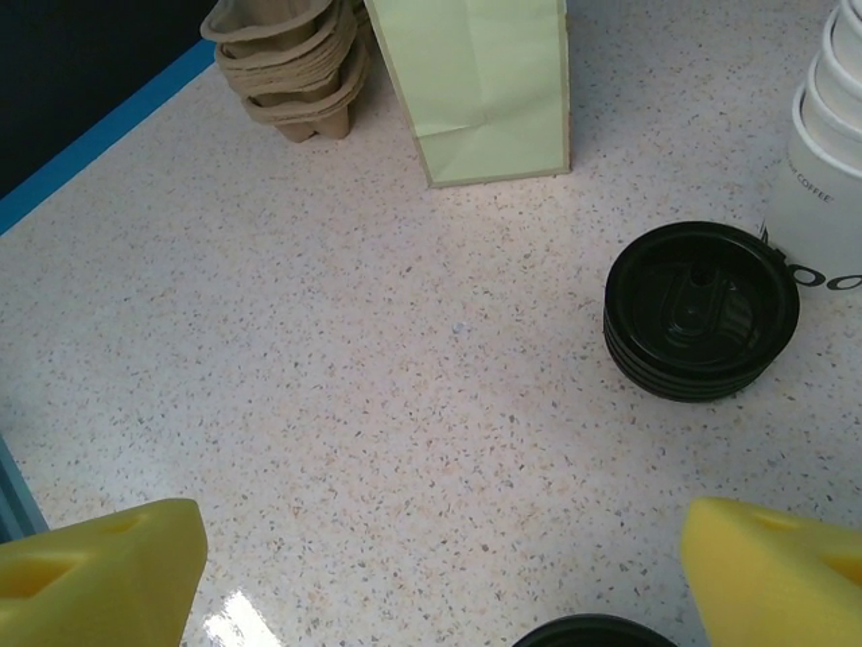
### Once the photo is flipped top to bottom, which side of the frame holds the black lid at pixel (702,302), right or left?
right

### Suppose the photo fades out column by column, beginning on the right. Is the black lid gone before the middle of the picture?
yes

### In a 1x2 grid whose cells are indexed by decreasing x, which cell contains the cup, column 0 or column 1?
column 0

